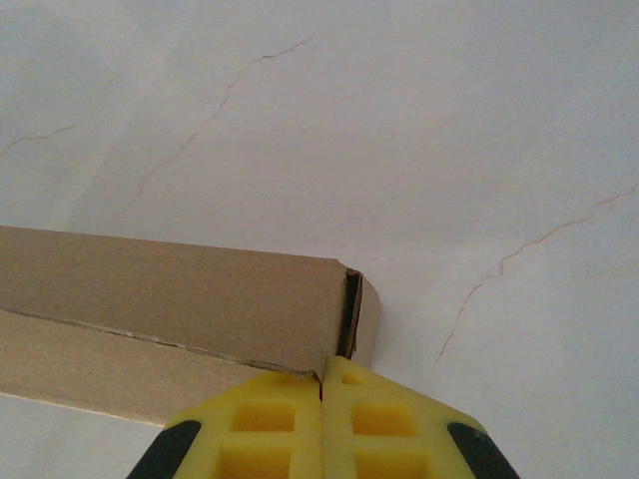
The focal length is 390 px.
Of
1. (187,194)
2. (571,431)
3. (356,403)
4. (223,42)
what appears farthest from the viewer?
(223,42)

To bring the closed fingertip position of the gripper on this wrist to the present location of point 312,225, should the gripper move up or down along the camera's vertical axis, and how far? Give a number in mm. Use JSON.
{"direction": "up", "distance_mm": 44}

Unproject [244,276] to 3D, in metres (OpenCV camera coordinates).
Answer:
(-0.019, 0.010, 0.103)

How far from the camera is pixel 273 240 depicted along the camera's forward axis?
294 millimetres

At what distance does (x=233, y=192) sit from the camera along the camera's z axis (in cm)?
31.2

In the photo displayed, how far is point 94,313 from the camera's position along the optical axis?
0.094m

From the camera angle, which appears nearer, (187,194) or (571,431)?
(571,431)

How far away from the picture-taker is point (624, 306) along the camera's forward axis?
23.7cm

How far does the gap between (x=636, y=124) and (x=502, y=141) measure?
8.6cm

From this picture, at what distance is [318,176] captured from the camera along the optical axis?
30.1 centimetres

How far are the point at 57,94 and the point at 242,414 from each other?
1.412ft

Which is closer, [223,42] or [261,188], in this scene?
[261,188]

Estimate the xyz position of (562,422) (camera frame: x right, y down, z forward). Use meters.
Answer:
(0.143, 0.107, 0.227)

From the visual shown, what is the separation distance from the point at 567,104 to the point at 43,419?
0.448 metres

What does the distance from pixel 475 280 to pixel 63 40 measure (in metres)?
0.456

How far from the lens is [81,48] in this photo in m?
0.392

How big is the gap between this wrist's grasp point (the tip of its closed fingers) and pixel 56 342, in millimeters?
78

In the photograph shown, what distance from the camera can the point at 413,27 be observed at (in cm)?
32.2

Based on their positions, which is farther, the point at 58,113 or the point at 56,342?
the point at 58,113

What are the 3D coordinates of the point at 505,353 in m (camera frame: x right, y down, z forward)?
(0.117, 0.071, 0.242)

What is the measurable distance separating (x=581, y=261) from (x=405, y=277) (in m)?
0.111

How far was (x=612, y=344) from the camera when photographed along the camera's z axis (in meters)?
0.233

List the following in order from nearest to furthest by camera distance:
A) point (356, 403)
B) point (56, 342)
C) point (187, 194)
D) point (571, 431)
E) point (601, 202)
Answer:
point (356, 403) < point (56, 342) < point (571, 431) < point (601, 202) < point (187, 194)

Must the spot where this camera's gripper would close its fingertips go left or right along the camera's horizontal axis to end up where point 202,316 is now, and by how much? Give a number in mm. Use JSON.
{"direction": "left", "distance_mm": 28}

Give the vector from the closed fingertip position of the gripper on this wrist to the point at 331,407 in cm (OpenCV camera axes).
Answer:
(0.1, -0.4, -2.5)

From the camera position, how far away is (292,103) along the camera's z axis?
324 millimetres

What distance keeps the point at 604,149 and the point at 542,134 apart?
0.040 metres
